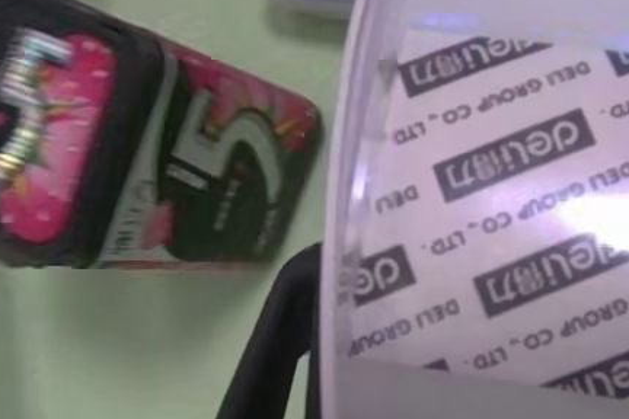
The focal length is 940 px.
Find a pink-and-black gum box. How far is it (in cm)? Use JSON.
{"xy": [107, 160], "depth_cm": 15.0}
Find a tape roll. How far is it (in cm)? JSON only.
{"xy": [543, 362], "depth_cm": 7.7}
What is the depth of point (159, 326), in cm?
24.0
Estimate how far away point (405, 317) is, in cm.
8.0
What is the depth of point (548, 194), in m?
0.078
